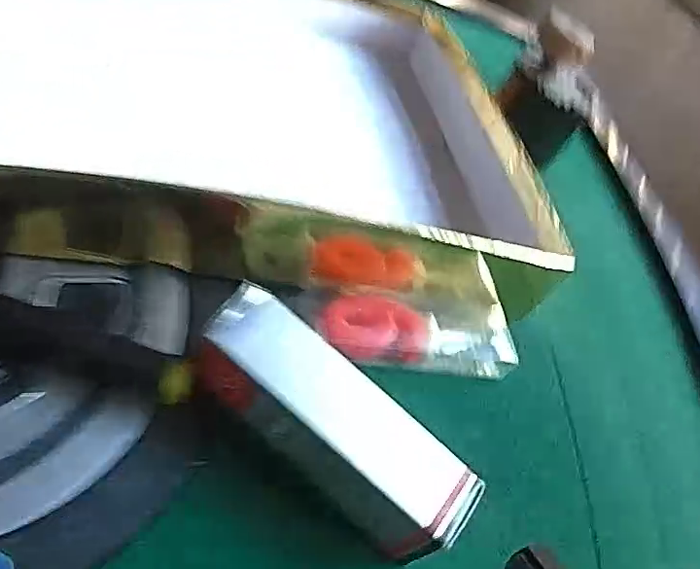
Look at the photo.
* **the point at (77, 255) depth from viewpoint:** 199 millimetres
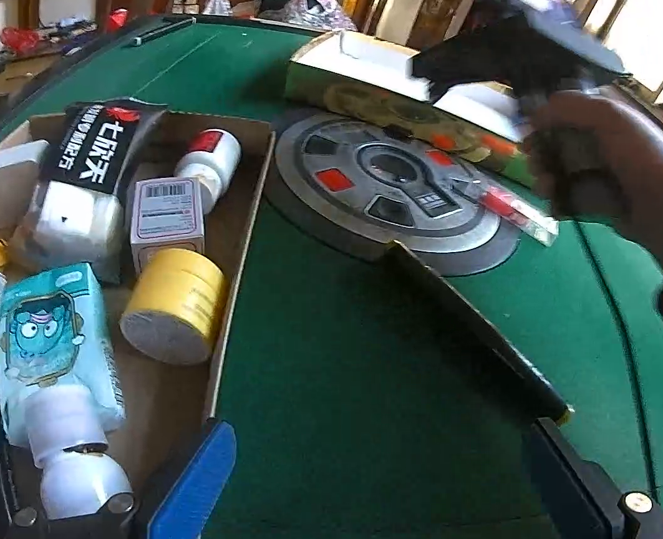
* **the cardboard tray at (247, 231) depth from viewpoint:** 176 millimetres
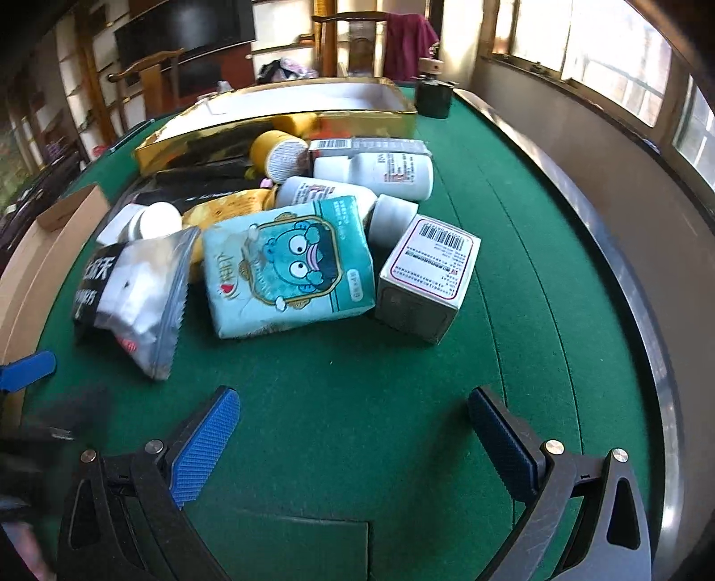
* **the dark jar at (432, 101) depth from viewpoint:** 297 millimetres
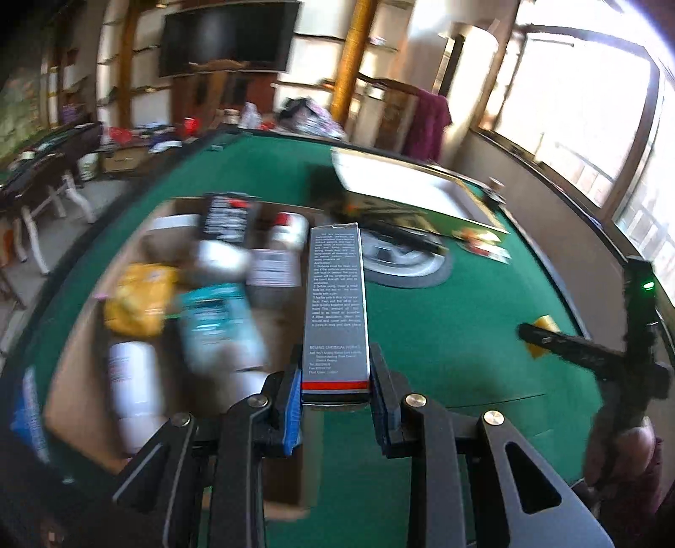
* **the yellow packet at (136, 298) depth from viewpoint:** 183 millimetres
